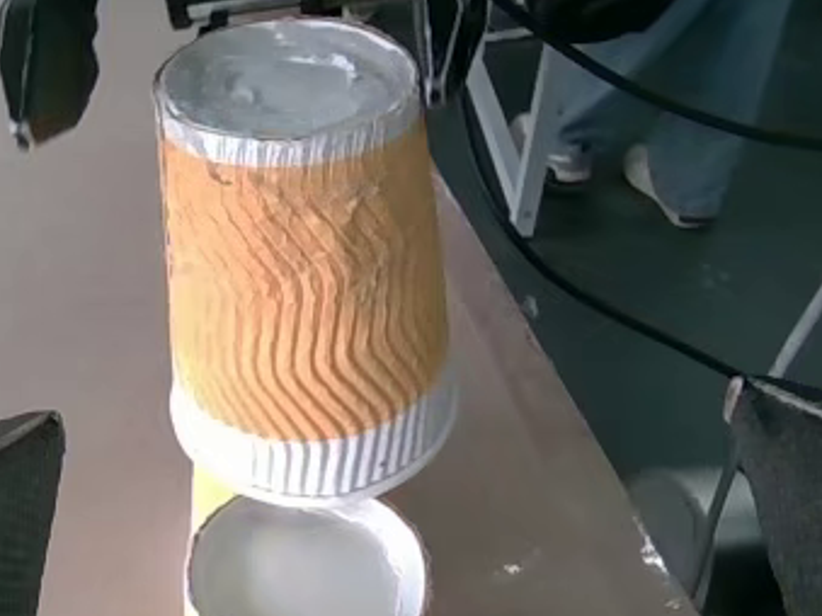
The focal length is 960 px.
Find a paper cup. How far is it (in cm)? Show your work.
Location: (314, 398)
Edge pixels: (167, 269), (438, 255)
Apparent size = sqrt((438 - 167)^2 + (269 - 255)^2) = 271 px
Actual size ≈ 5.4 cm
Depth = focal length * actual size / apparent size = 960 * 5.4 / 271 = 19.1 cm
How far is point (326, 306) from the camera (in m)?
0.179
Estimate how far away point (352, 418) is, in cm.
19.0
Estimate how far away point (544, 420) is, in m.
0.356
